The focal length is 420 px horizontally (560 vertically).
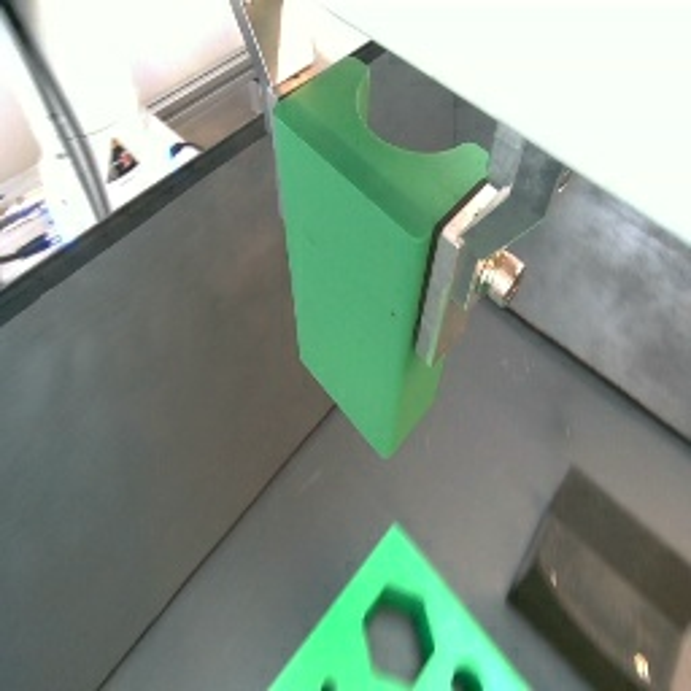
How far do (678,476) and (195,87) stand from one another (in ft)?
2.821

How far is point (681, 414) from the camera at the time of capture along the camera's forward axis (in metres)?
0.420

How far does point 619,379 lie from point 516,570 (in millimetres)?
204

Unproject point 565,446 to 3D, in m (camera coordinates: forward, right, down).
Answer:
(0.425, 0.231, 0.075)

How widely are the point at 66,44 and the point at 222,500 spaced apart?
0.340m

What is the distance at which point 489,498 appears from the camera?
0.401m

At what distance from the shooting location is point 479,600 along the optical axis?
1.174 feet

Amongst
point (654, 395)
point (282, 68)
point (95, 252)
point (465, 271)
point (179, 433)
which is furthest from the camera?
point (654, 395)

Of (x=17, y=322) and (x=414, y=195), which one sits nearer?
(x=414, y=195)

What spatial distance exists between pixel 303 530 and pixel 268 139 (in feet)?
0.907

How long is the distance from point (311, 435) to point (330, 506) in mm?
60

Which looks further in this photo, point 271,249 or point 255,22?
point 271,249

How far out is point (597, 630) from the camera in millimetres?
339

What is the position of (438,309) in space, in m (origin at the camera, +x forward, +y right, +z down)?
(0.124, 0.030, -0.009)

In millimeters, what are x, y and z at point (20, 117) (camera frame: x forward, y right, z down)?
(638, -483, -264)

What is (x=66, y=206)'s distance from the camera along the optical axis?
0.467 m

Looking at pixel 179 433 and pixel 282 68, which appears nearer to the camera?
pixel 282 68

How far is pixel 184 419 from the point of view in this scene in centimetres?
35.9

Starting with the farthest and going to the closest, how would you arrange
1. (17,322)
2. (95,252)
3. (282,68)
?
(95,252) > (17,322) > (282,68)

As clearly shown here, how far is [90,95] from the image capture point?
41.1 cm

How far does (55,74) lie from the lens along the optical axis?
38.3cm

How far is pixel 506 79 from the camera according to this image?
70 millimetres

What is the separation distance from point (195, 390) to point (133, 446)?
5.9cm
